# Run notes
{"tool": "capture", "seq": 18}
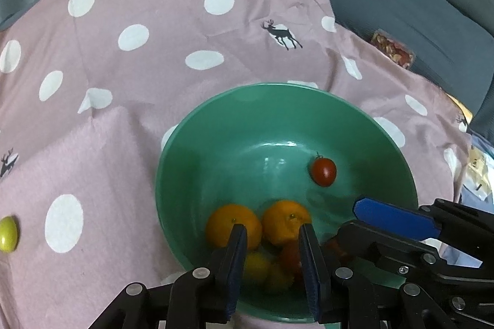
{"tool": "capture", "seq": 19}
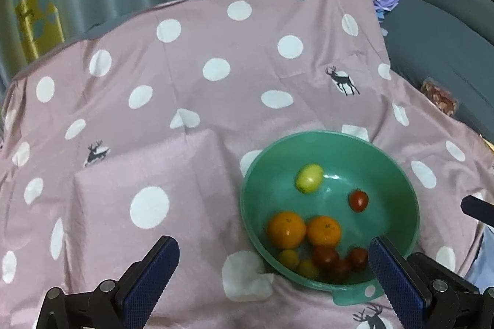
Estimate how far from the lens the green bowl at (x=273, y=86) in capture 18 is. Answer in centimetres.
21.3

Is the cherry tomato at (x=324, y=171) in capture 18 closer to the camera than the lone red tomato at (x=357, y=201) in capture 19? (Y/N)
Y.

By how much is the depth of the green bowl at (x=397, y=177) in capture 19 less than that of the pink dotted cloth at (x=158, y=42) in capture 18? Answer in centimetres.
9.2

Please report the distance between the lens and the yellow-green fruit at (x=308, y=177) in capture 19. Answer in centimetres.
30.8

